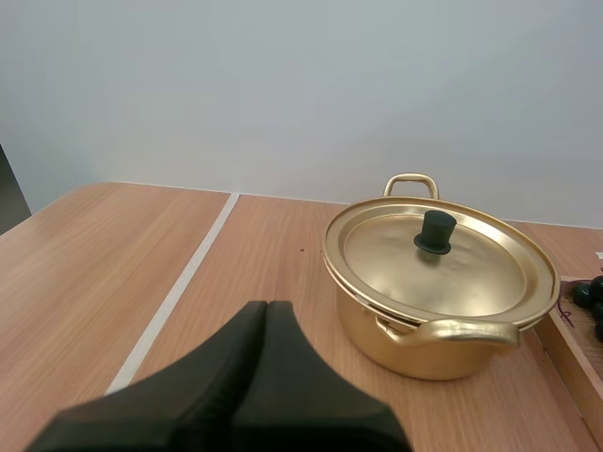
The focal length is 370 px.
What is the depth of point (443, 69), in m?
0.399
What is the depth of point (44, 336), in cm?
28.0
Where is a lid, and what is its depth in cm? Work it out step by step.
Pixel: (394, 258)
Opposite edges: (345, 209), (532, 320)
Apparent size = √((532 - 345)² + (320 - 209)²) = 217 px
True size ≈ 16.7 cm
Distance = focal length · true size / apparent size = 370 · 16.7 / 217 = 28.5 cm
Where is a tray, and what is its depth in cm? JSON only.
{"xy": [570, 344], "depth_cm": 26.9}
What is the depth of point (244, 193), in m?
0.509
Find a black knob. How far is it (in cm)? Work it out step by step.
Pixel: (438, 223)
Opposite edges: (430, 251), (443, 212)
Apparent size = √((443 - 430)² + (251 - 212)²) = 41 px
True size ≈ 3.1 cm
Distance = focal length · true size / apparent size = 370 · 3.1 / 41 = 28.0 cm
